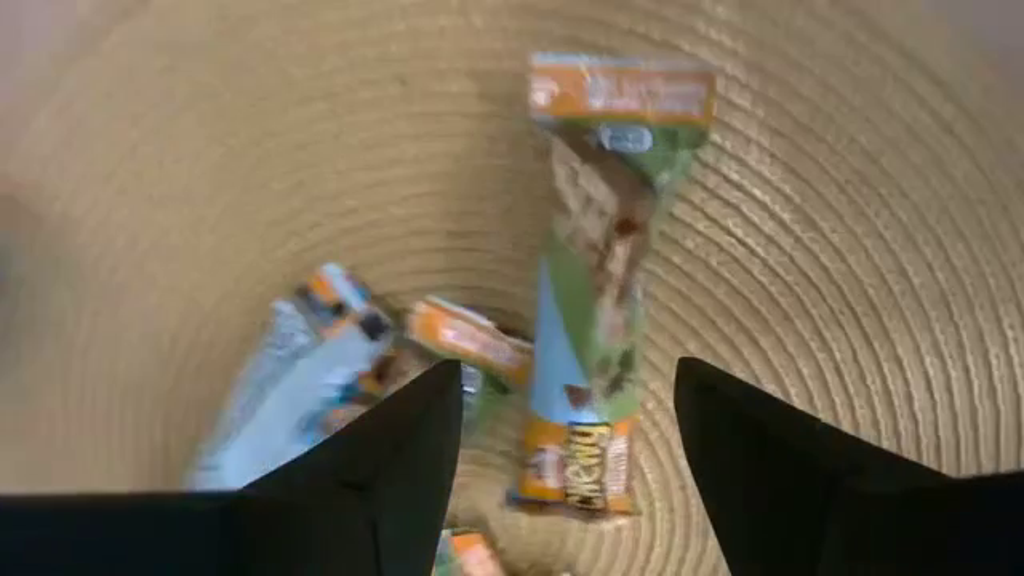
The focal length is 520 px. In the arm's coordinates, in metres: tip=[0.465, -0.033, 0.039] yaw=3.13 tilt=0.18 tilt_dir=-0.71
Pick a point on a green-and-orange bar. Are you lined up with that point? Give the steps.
Green-and-orange bar: at (592, 280)
Where the gripper would land: (572, 332)
Offset right in the picture ≈ 0.005 m
Offset up in the picture ≈ 0.015 m
Picture right, in the arm's axes = (cos(yaw), sin(yaw)) = (cos(3.13), sin(3.13)) = (-1.000, 0.012)
Picture up, in the arm's axes = (-sin(yaw), cos(yaw)) = (-0.012, -1.000)
Move = offset right × picture right + offset up × picture up = 0.005 × (-1.000, 0.012) + 0.015 × (-0.012, -1.000) = (-0.005, -0.015) m
Target = tip + move = (0.465, -0.033) + (-0.005, -0.015) = (0.460, -0.048) m
Length of the move = √((-0.005)² + (-0.015)²) = 0.016 m
Lined up (within 0.02 m)? 0.016 < 0.02, so yes
